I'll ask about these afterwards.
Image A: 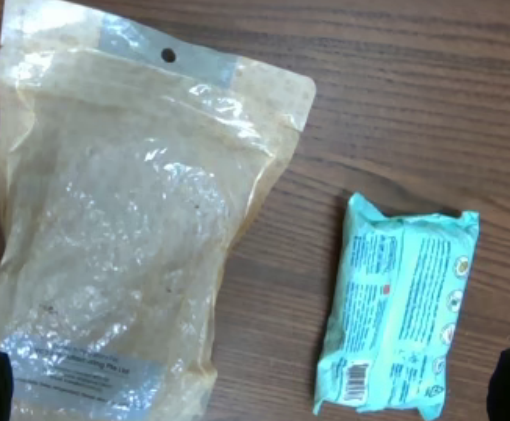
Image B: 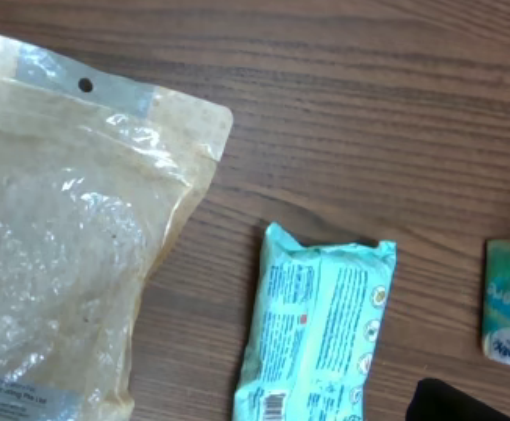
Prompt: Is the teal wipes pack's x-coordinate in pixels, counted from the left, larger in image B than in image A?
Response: No.

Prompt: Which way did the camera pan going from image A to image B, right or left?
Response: Right.

